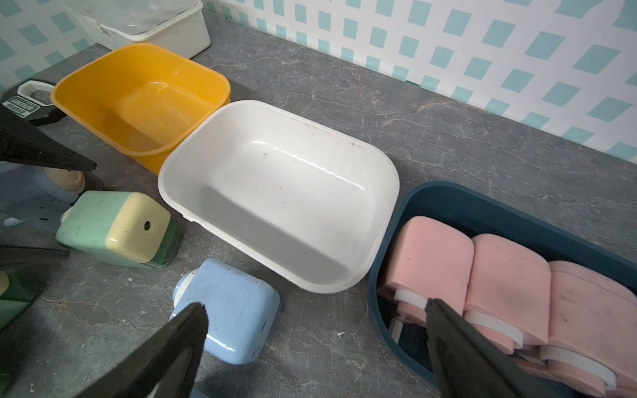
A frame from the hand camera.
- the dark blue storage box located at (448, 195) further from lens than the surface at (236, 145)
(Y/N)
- N
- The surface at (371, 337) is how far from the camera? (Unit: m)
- 0.221 meters
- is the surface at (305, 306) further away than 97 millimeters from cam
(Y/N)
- Y
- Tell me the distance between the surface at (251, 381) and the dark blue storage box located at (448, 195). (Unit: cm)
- 25.9 centimeters
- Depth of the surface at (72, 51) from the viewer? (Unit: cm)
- 51.8 centimeters
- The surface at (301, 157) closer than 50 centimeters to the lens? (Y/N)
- Y
